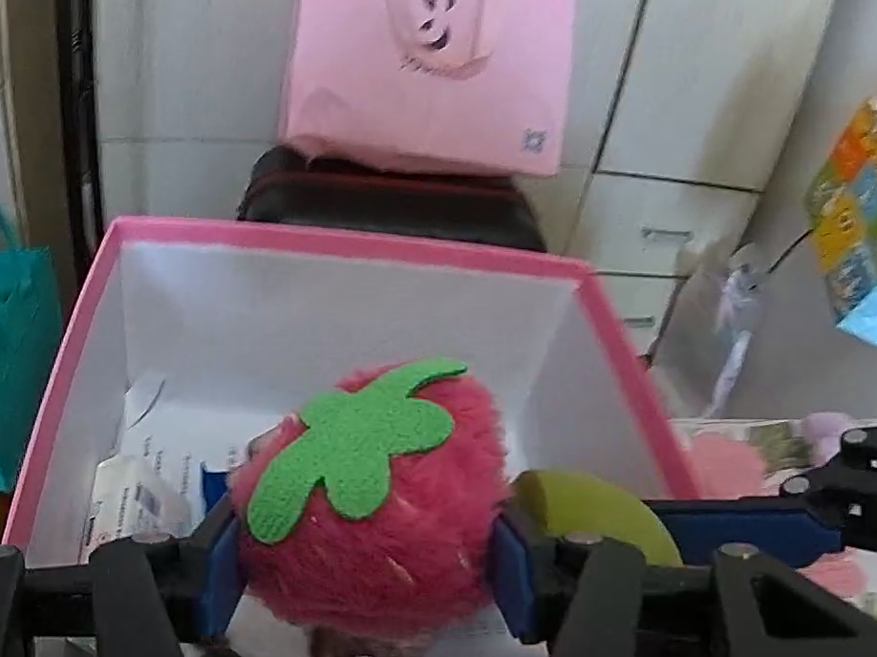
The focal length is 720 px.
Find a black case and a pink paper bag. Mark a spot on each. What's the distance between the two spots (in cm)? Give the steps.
Black case: pixel (291, 187), depth ≈ 79.0 cm
Pink paper bag: pixel (429, 57), depth ≈ 73.8 cm
Offset across the image ≈ 20.6 cm
Depth offset = 79.0 - 73.8 = 5.2 cm
Distance = √(offset across the image² + depth offset²) = √(20.6² + 5.2²) = 21.2 cm
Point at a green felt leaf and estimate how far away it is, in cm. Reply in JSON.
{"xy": [350, 441], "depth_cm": 13.4}
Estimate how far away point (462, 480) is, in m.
0.134
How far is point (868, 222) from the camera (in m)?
0.707
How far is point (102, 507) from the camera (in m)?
0.246
